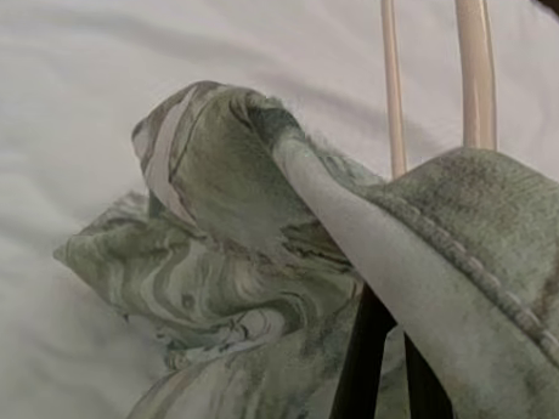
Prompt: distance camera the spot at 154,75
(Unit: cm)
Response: 52.9 cm.

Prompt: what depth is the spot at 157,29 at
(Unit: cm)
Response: 55.1 cm.

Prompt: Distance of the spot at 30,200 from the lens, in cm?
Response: 47.1 cm.

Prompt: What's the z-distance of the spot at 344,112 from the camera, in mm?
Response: 533 mm.

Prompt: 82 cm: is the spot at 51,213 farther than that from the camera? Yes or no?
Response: No.

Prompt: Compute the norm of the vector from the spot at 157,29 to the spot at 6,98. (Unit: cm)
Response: 10.7 cm.

